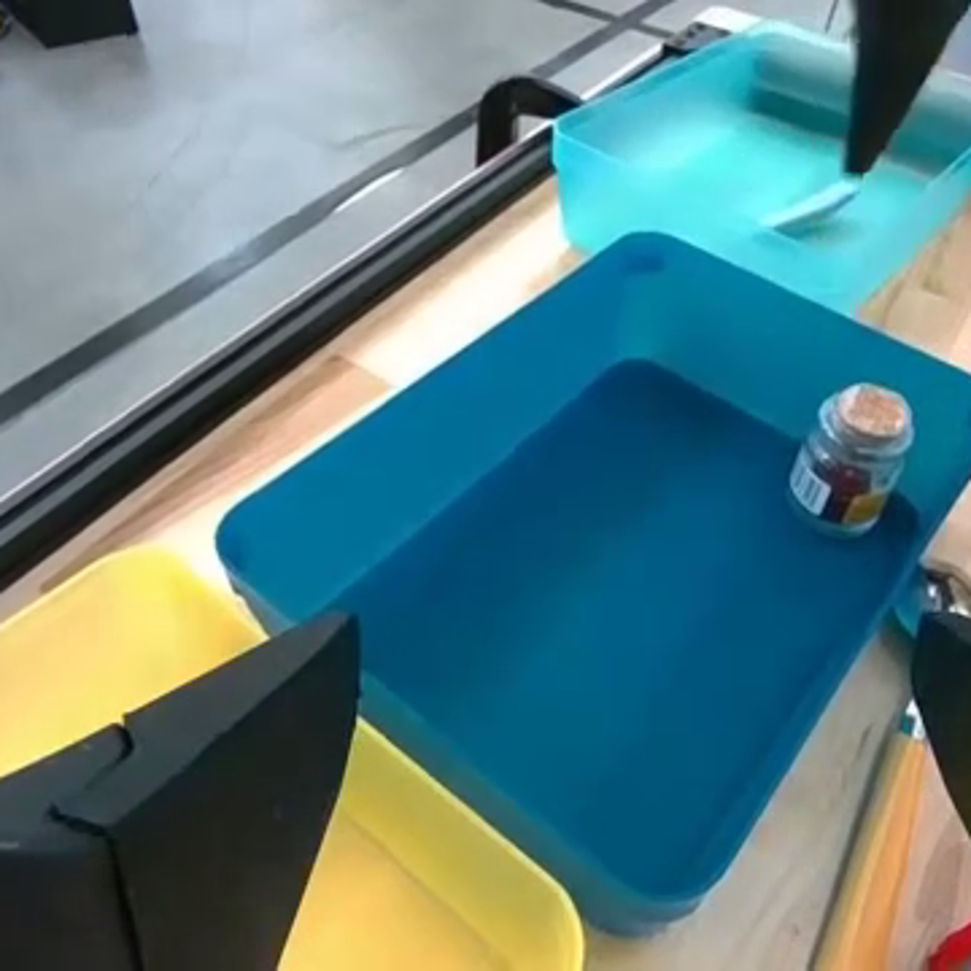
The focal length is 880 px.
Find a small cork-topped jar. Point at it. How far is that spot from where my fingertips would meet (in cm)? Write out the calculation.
Where the fingertips would meet: at (647, 647), depth ~ 11.0 cm
Small cork-topped jar: at (853, 459), depth ~ 34.7 cm
Forward = object depth - fingertip depth = 34.7 - 11.0 = 23.7 cm
Right of the fingertips ~ 10.4 cm
Down from the fingertips ~ -3.3 cm
Distance = sqrt(forward**2 + right**2 + down**2) = sqrt(23.7**2 + 10.4**2 + (-3.3)**2) = 26.1 cm
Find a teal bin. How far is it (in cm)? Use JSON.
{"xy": [788, 149], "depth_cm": 61.4}
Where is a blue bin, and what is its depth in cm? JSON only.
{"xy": [586, 581], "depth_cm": 35.6}
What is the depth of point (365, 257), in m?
0.471
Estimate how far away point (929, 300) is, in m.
0.507
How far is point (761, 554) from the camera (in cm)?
37.1
